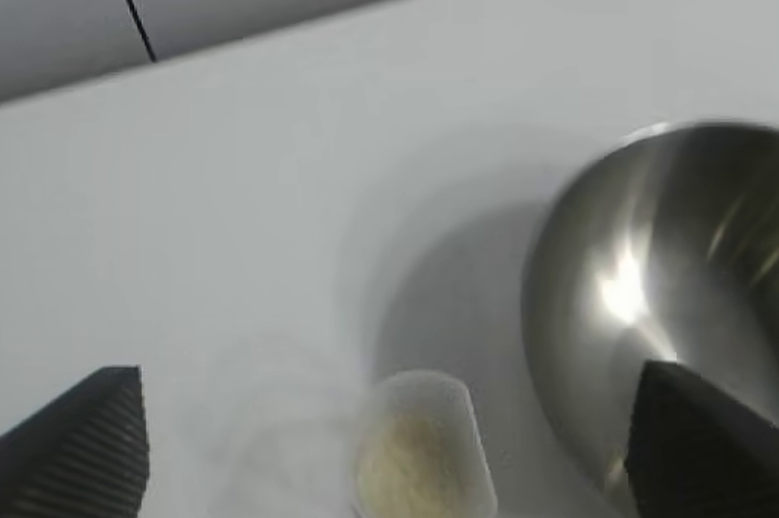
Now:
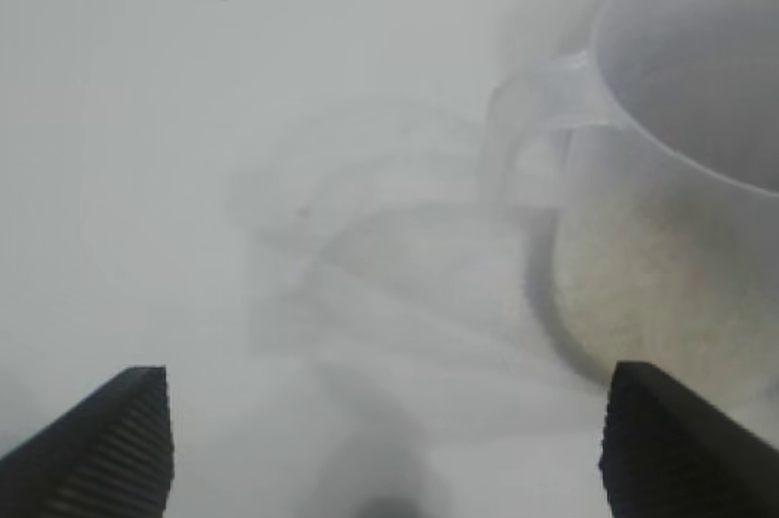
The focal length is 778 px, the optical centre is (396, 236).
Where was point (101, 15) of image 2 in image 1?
[64, 277]
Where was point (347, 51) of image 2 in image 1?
[229, 301]
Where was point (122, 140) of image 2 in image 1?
hidden
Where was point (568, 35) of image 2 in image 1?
[367, 278]
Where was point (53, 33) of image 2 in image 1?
[34, 297]
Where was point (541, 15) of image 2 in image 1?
[351, 260]
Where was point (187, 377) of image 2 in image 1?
out of view
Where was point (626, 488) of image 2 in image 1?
on the gripper
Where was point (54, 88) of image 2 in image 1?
[46, 347]
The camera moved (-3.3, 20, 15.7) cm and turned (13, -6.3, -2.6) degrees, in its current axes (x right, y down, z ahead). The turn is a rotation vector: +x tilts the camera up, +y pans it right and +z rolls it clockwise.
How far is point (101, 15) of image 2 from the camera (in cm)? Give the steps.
Match in image 1: (64, 277)
Lens distortion: small
With the camera's turn undone = (64, 277) rotated by (-13, 6.3, 2.6) degrees = (146, 441)
Shift in y = 441 - 15 = 426 px
Pixels from centre = 441 - 236 = 205 px
Depth = (focal length × move down - pixels from centre × move ahead) / shift = (778 × 20 - 205 × 15.7) / 426 = (15560 - 3218.5) / 426 = 12341.5 / 426 = 29.0 cm
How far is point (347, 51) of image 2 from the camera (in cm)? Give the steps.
Match in image 1: (229, 301)
Lens distortion: small
With the camera's turn undone = (229, 301) rotated by (-13, 6.3, 2.6) degrees = (305, 477)
Shift in y = 477 - 51 = 426 px
Pixels from centre = 477 - 236 = 241 px
Depth = (focal length × move down - pixels from centre × move ahead) / shift = (778 × 20 - 241 × 15.7) / 426 = (15560 - 3783.7) / 426 = 11776.3 / 426 = 27.6 cm
